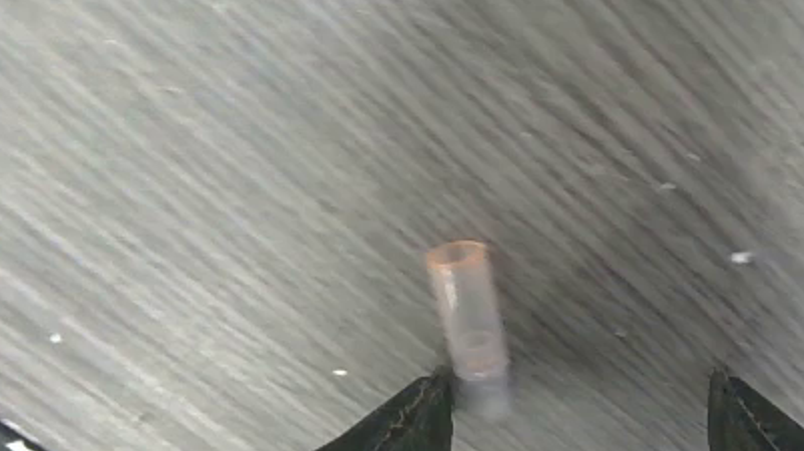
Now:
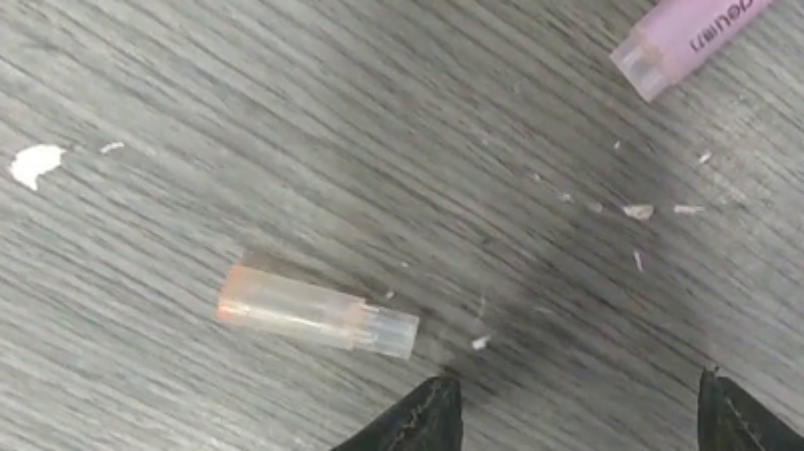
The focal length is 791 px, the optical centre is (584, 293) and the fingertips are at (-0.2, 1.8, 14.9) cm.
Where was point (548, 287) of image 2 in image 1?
out of view
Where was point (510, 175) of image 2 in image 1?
out of view
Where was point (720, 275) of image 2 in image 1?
out of view
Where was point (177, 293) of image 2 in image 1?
[449, 138]
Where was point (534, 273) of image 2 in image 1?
out of view
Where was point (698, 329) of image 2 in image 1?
out of view
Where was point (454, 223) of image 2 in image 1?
[759, 123]
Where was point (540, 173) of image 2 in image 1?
out of view
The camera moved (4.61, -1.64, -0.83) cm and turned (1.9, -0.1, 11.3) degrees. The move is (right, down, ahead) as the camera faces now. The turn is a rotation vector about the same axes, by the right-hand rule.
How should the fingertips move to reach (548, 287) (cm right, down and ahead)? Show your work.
Same point in image 1: out of view, so can't triangulate
Estimated depth ≈ 14.4 cm
Right of the camera = (x - centre x) · depth / focal length = (548 - 584) · 14.4 / 791 = -0.7 cm
Down from the camera = (y - centre y) · depth / focal length = (287 - 293) · 14.4 / 791 = -0.1 cm
Offset = (right, down, depth) - fingertips = (-0.7, -0.1, 14.4) - (-0.2, 1.8, 14.9) = (-0.5, -1.9, -0.5) cm
Would closing now pinch that exact spot? maybe
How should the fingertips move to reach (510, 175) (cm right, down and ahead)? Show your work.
Same point in image 1: out of view, so can't triangulate
Estimated depth ≈ 13.5 cm
Right of the camera = (x - centre x) · depth / focal length = (510 - 584) · 13.5 / 791 = -1.3 cm
Down from the camera = (y - centre y) · depth / focal length = (175 - 293) · 13.5 / 791 = -2.0 cm
Offset = (right, down, depth) - fingertips = (-1.3, -2.0, 13.5) - (-0.2, 1.8, 14.9) = (-1.1, -3.8, -1.4) cm
Would closing now pinch that exact spot? no
